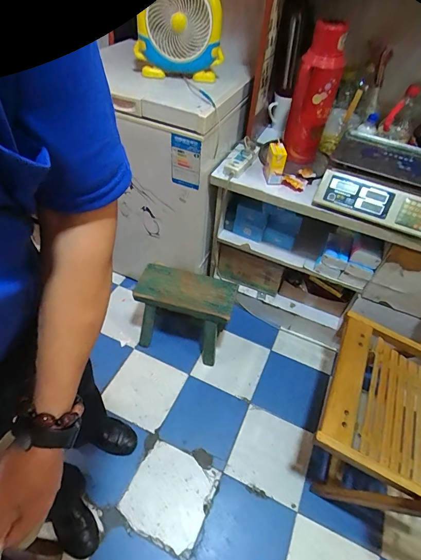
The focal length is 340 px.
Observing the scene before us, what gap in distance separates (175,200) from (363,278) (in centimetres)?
66.1

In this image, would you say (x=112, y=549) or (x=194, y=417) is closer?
(x=112, y=549)

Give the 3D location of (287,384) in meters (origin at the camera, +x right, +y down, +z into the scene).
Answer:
(0.310, 0.423, 1.365)

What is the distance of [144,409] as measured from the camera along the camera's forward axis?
1.18m

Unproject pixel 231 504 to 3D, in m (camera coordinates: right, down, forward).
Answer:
(0.064, 0.674, 1.016)

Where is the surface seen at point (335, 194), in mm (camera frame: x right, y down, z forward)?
(352, -241, 951)

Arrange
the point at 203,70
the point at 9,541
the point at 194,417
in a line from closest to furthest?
the point at 9,541 < the point at 203,70 < the point at 194,417

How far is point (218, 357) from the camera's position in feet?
4.38

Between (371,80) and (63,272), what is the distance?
119.1 cm

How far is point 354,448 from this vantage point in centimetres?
83.5

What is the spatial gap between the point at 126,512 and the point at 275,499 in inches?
17.54

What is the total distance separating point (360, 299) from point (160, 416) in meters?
0.79

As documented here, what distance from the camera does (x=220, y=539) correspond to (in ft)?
3.15

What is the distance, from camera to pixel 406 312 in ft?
3.50

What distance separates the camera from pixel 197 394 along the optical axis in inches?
48.51

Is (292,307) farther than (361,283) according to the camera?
Yes

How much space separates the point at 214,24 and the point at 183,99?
0.23m

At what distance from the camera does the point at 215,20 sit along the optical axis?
977 millimetres

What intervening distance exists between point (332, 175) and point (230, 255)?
507mm

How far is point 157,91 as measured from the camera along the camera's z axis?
3.283 feet

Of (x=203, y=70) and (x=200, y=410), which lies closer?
(x=203, y=70)

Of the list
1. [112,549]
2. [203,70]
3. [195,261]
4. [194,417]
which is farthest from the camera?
[195,261]

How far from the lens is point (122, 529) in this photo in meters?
0.96
